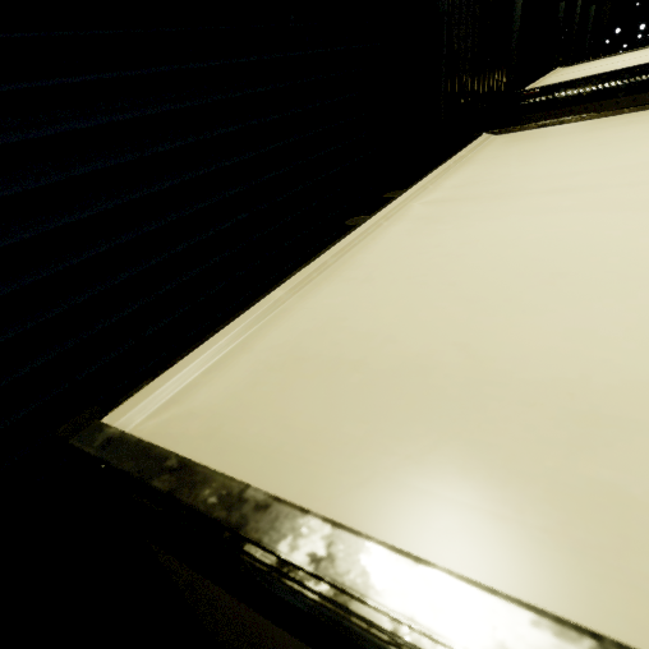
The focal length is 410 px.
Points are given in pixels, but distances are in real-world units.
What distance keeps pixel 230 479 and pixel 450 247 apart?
0.85 metres

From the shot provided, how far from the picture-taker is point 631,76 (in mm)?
3910

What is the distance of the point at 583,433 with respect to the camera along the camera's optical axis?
0.49 metres

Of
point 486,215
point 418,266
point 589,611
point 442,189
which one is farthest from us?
point 442,189

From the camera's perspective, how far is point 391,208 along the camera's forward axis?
151 cm

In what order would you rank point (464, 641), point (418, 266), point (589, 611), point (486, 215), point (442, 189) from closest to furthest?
point (464, 641)
point (589, 611)
point (418, 266)
point (486, 215)
point (442, 189)

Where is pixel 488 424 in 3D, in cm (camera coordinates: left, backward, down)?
(-21, -53, 13)

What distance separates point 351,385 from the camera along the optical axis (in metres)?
0.66

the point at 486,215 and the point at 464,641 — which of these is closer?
the point at 464,641

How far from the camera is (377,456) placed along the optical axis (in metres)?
0.52

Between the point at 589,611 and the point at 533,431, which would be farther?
the point at 533,431

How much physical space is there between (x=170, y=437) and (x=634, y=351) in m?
0.70

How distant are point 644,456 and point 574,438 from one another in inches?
2.5

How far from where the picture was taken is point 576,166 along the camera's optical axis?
1524 mm

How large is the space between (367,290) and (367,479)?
21.9 inches

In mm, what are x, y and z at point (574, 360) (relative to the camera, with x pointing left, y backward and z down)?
(-357, -608, 54)

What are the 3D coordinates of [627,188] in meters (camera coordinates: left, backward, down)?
(-0.83, -1.21, -0.37)

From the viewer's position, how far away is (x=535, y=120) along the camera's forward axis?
4366 mm

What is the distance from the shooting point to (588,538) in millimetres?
382

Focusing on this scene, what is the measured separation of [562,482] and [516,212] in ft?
3.20

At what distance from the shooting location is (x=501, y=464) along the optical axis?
472 mm

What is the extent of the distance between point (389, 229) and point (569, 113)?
12.9ft
